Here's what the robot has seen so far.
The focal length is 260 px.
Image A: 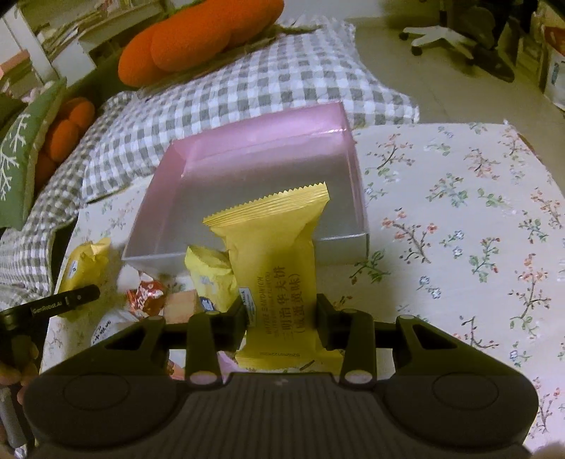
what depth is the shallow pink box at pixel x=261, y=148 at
343 mm
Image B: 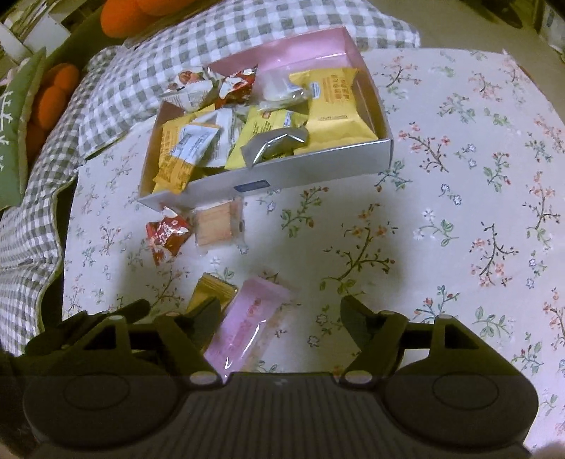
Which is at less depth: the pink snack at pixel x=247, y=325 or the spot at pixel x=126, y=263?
the pink snack at pixel x=247, y=325
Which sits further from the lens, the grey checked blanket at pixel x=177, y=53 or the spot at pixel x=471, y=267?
the grey checked blanket at pixel x=177, y=53
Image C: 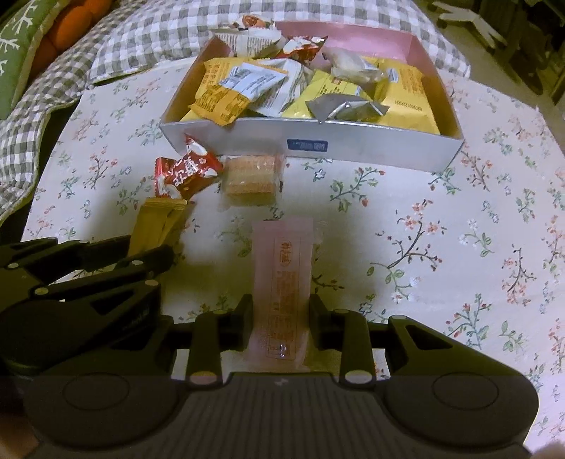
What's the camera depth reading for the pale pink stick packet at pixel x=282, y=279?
134 mm
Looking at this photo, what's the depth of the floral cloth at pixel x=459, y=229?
181 mm
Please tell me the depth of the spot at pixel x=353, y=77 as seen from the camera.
196 mm
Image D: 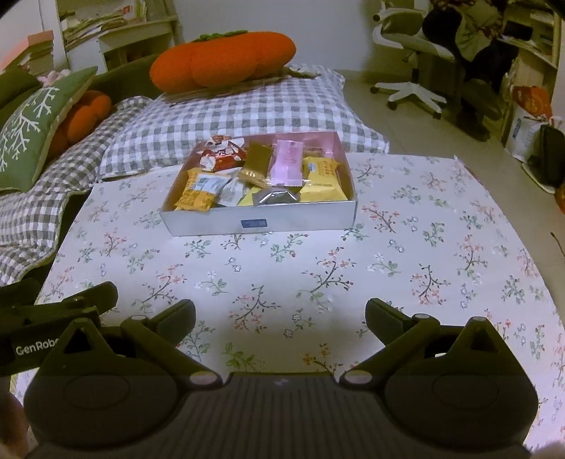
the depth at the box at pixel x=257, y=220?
320 mm
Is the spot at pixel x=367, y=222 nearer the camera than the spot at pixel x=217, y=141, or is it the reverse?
the spot at pixel x=367, y=222
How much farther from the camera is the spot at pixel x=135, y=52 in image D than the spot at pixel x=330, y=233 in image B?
1176 mm
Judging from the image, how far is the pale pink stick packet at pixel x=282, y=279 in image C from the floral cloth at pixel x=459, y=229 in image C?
158 mm
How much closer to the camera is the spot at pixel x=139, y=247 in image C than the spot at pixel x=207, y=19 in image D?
1320 mm
